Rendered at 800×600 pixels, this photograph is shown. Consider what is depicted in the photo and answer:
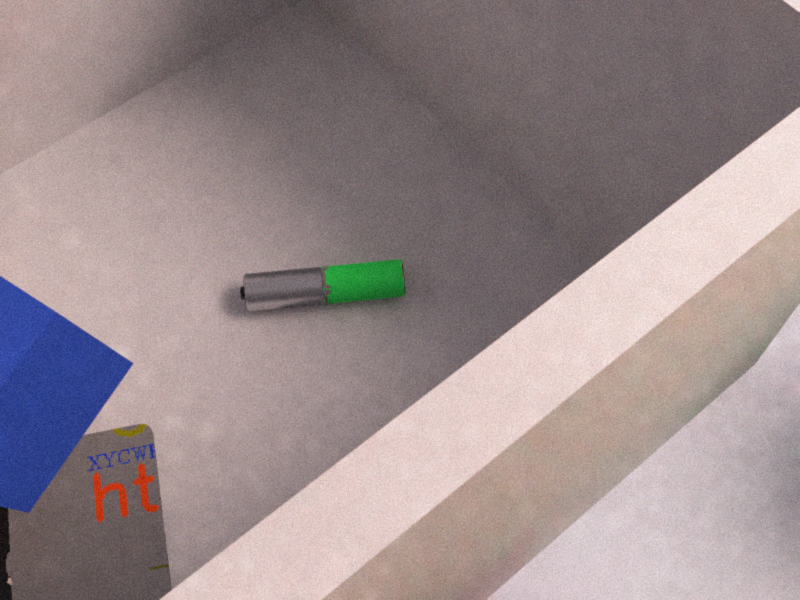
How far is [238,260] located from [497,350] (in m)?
0.157

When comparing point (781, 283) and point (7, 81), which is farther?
point (7, 81)

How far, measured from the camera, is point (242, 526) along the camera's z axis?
256 millimetres

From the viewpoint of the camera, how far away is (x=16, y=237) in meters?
0.297

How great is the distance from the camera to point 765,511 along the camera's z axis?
0.861ft

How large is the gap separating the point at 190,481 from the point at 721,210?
15.6 centimetres

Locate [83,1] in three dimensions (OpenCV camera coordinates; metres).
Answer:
(-0.088, -0.083, 0.282)

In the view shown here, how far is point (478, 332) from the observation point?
0.283 metres

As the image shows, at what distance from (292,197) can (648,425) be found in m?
0.132

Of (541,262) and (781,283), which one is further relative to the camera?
(541,262)

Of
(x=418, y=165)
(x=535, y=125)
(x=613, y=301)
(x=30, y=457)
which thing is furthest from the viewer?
(x=418, y=165)

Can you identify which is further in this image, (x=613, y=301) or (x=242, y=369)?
(x=242, y=369)

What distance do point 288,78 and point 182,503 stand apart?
142 millimetres

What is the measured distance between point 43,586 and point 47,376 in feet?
0.273

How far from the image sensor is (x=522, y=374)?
0.486 feet

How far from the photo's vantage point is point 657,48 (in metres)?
0.220

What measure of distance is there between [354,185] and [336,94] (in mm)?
36

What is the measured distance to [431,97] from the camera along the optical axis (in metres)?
0.315

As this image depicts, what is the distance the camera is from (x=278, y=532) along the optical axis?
136 millimetres

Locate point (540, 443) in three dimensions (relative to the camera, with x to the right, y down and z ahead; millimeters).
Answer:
(22, 22, 157)

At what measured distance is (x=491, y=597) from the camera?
0.251 metres

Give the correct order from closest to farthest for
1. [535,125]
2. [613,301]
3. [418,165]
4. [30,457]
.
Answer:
1. [613,301]
2. [30,457]
3. [535,125]
4. [418,165]

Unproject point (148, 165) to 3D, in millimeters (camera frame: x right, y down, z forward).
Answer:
(-76, -41, 310)
